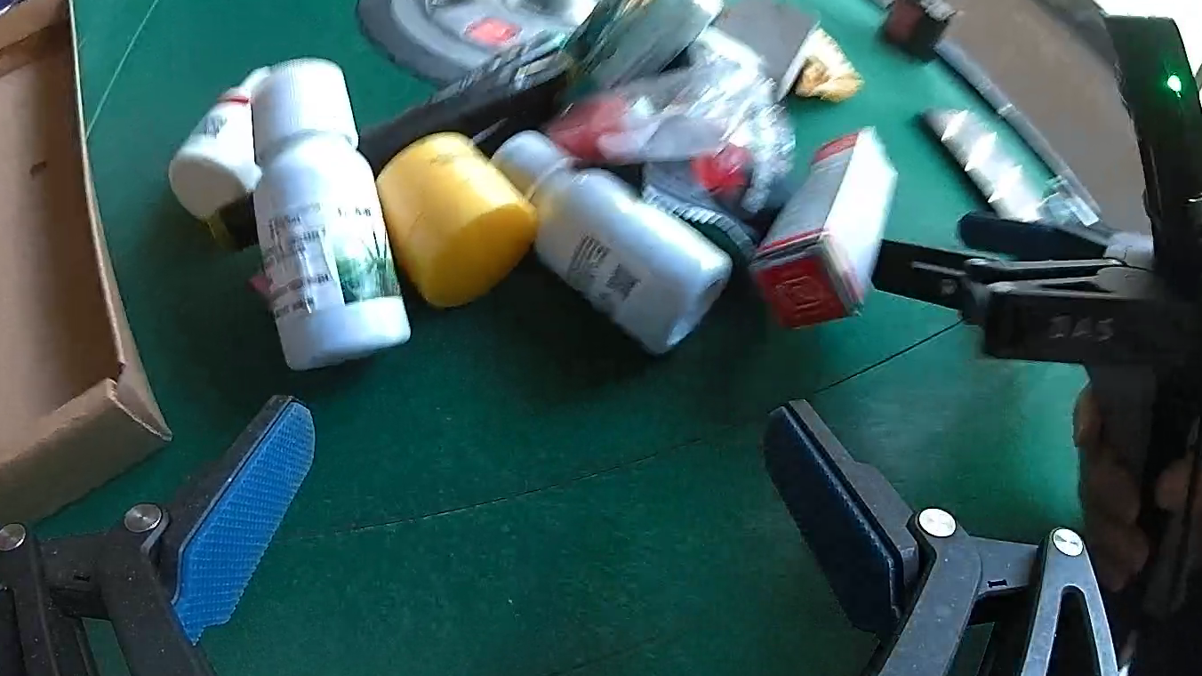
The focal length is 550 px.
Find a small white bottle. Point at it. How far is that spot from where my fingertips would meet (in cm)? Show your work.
Where the fingertips would meet: at (536, 402), depth ≈ 13.1 cm
Small white bottle: at (635, 260), depth ≈ 14.6 cm
Ahead = object depth - fingertip depth = 14.6 - 13.1 = 1.5 cm
Right of the fingertips ≈ 2.7 cm
Down from the fingertips ≈ -3.5 cm
Straight-line distance = sqrt(ahead^2 + right^2 + down^2) = sqrt(1.5^2 + 2.7^2 + (-3.5)^2) = 4.7 cm
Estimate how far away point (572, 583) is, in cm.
11.9
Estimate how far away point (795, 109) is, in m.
0.276
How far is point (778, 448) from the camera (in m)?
0.101
